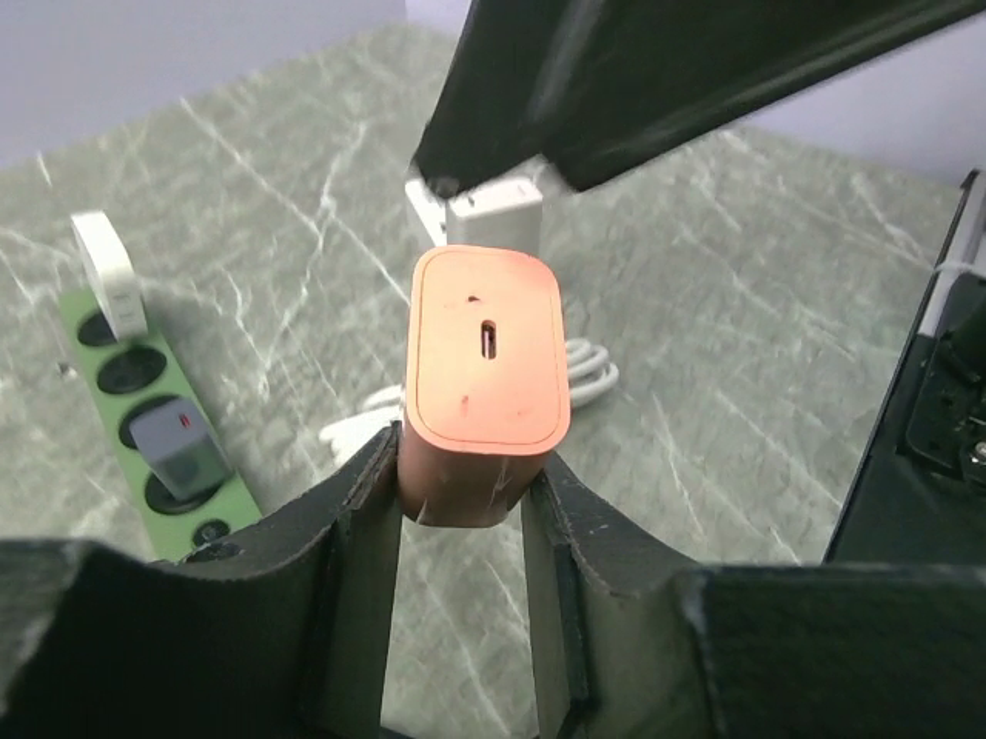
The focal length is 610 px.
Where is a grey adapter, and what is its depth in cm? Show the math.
Pixel: (173, 448)
Endpoints: (157, 406), (201, 493)
Apparent span = sqrt((201 - 157)^2 + (493 - 406)^2) = 97 px
True span ≈ 4.4 cm
Depth = focal length * true span / apparent span = 610 * 4.4 / 97 = 27.7 cm
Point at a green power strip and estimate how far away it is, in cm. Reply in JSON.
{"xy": [94, 357], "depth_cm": 34.1}
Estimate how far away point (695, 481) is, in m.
0.33
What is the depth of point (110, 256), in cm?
31.2
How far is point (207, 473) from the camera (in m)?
0.28
